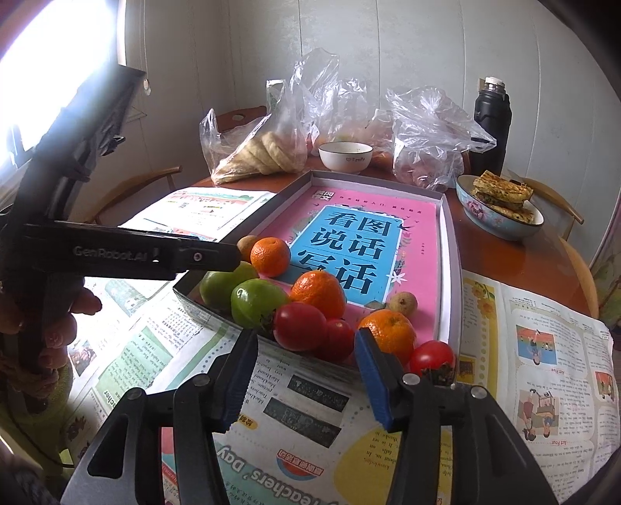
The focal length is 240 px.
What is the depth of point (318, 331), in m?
0.132
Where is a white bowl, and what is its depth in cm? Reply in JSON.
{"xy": [341, 156], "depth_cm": 41.2}
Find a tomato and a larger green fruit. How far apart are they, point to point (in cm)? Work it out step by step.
Tomato: pixel (298, 325), depth ≈ 13.0 cm
Larger green fruit: pixel (255, 298), depth ≈ 15.3 cm
Gap in the image plane ≈ 3.1 cm
Depth gap = 15.3 - 13.0 = 2.3 cm
Distance = √(gap in the image plane² + depth gap²) = √(3.1² + 2.3²) = 3.9 cm
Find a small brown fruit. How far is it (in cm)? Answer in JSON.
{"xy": [404, 302], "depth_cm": 17.2}
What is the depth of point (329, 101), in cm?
41.4
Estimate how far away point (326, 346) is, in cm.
14.2
